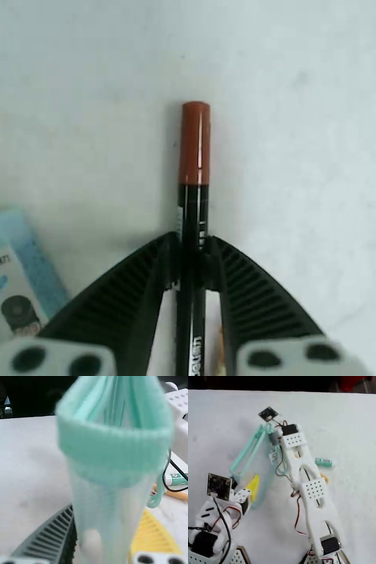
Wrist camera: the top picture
Operator: Determine whether the black pen near (193, 156) is positioned at a distance of less than 60 mm from the camera.
Robot: nope
Operator: Range to point (42, 224), in mm?
Robot: ~132 mm
Operator: How far away does the blue-sleeved eraser near (8, 271) sit from the point where this was shot, in mm?
Robot: ~126 mm
Operator: Tell me the distance from the camera to point (274, 199). (in mm)
Robot: ~133 mm
Operator: Guess how far point (47, 14) is from the lens. (in mm)
Robot: ~117 mm
Operator: i need the depth for point (239, 290)
(in mm)
Robot: ~98 mm
Operator: Estimate the distance between the camera and point (28, 359). (in mm)
Robot: ~74 mm
Operator: So how far away from us is point (374, 172) in this picture, in mm?
Robot: ~132 mm
